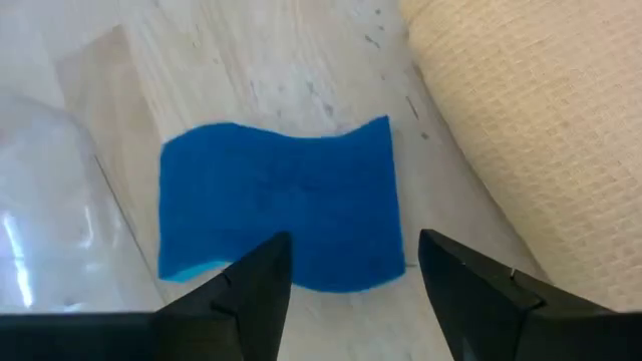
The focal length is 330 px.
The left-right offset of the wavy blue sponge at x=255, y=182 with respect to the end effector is 4.1 cm to the left.
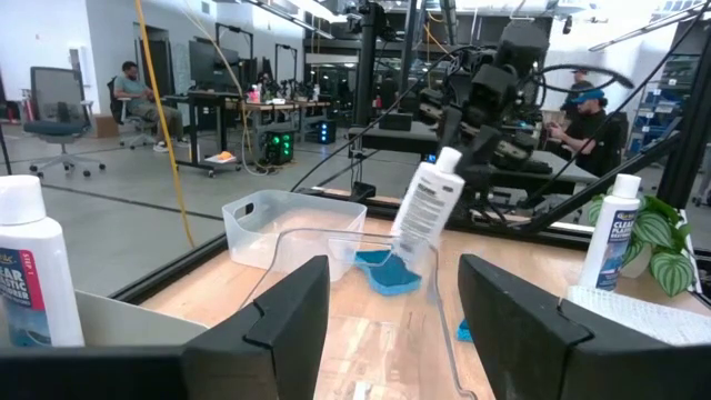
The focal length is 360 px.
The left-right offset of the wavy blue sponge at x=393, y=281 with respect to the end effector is 3.7 cm to the right.
